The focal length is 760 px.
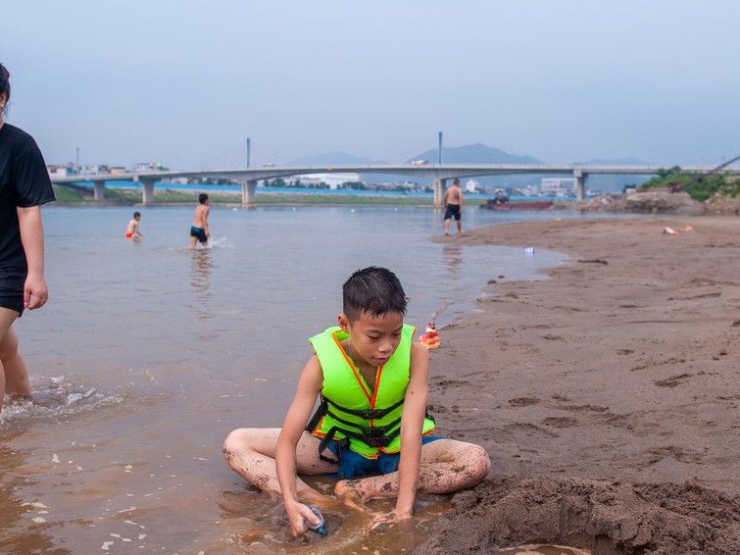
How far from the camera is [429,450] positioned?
3591 millimetres

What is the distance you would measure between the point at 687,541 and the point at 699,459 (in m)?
0.96

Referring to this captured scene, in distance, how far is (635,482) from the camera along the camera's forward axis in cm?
330

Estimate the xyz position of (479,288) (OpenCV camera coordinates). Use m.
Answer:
(1.60, 0.17, 11.21)

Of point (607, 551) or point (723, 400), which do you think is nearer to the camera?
point (607, 551)

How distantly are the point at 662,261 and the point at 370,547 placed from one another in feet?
39.6

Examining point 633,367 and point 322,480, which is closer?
point 322,480

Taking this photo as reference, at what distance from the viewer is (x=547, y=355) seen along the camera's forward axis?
6.08 m

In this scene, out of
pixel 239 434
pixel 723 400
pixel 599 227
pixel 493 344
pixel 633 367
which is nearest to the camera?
pixel 239 434

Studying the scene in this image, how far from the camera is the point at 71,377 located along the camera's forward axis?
5.80m

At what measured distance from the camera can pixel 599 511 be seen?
9.72 feet

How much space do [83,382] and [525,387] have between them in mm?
3214

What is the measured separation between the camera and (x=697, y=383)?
15.7 feet

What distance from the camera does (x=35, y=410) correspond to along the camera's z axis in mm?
4786

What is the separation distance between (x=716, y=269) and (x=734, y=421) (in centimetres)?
840

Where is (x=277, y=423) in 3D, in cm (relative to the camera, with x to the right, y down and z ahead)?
(-56, 89, 462)

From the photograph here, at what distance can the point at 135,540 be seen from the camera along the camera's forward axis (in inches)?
115

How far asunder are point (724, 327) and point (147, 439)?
4.73 meters

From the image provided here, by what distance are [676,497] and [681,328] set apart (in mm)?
3747

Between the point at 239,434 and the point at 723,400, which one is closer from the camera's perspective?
the point at 239,434

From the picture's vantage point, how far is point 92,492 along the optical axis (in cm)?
340

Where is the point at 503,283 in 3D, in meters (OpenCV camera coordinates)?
(2.01, 0.10, 11.55)

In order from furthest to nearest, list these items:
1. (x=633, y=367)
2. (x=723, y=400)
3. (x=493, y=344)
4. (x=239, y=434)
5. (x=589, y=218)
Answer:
(x=589, y=218), (x=493, y=344), (x=633, y=367), (x=723, y=400), (x=239, y=434)
